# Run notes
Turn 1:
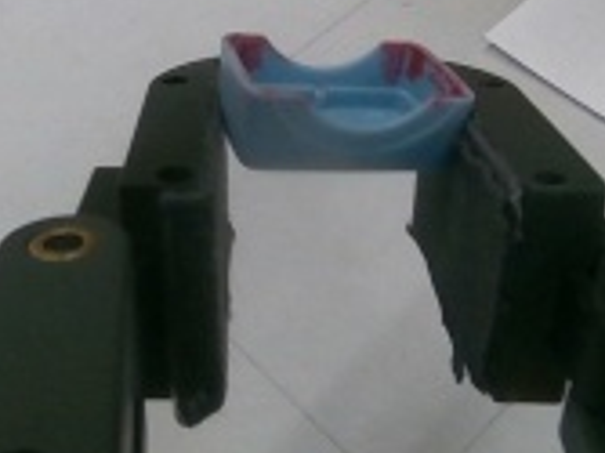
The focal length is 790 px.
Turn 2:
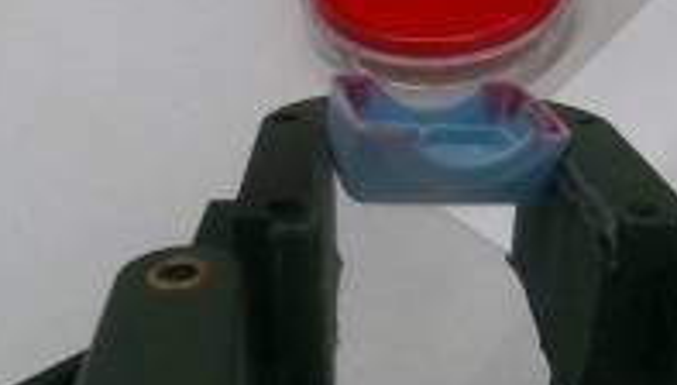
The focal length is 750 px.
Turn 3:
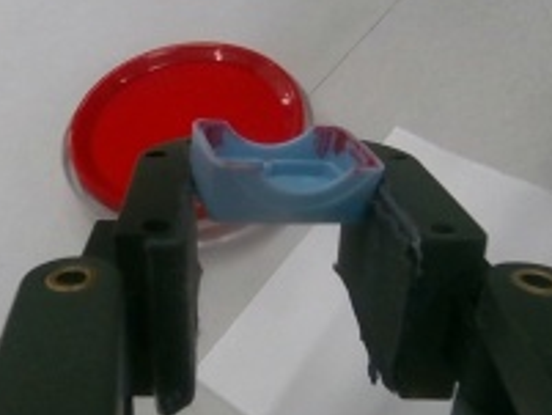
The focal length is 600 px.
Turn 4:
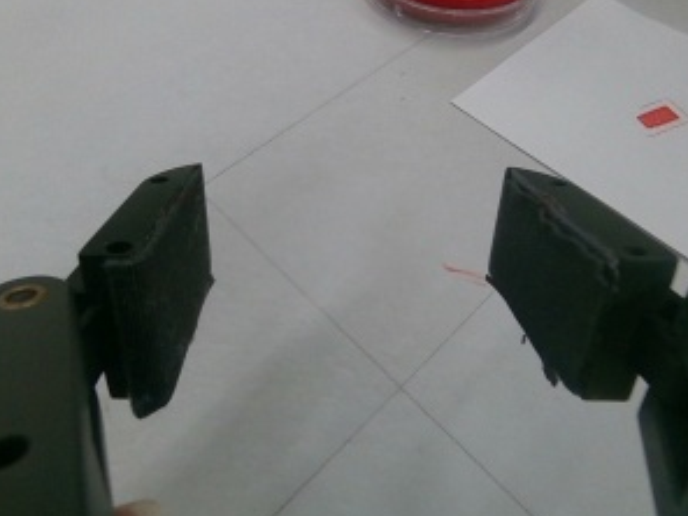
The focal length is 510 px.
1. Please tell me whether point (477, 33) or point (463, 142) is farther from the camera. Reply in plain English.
Point (477, 33) sits farther back.
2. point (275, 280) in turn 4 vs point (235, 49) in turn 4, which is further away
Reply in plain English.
Point (235, 49) in turn 4, I'd say.
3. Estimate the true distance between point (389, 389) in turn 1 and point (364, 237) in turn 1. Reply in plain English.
Just about 33 millimeters.
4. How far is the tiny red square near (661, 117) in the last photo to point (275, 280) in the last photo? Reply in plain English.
157 millimeters
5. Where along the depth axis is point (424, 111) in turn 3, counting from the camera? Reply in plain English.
Maybe 207 millimeters.
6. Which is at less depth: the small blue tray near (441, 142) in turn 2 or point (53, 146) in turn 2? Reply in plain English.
The small blue tray near (441, 142) in turn 2 is in front.
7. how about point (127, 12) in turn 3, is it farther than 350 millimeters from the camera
No
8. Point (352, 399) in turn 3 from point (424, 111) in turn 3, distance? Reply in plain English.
My estimate is 105 millimeters.
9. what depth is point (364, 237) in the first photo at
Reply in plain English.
Estimated at 165 millimeters.
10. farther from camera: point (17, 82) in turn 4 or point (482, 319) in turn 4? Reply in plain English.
Point (17, 82) in turn 4 is further away.
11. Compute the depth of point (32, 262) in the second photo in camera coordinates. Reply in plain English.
The depth is 187 millimeters.
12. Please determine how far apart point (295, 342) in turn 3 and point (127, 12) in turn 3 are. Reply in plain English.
Around 168 millimeters, point to point.
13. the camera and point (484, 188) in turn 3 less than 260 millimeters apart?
Yes
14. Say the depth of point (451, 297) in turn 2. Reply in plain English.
Estimated at 166 millimeters.
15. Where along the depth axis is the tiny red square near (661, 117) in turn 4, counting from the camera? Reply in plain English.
About 193 millimeters from the camera.
